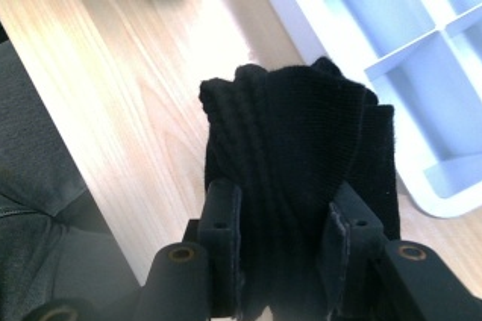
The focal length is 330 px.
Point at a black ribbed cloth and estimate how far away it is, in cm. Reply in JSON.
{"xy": [302, 134], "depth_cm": 9.5}
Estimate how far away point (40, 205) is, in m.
0.36
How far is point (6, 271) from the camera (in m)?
0.31
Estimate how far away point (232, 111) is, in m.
0.10
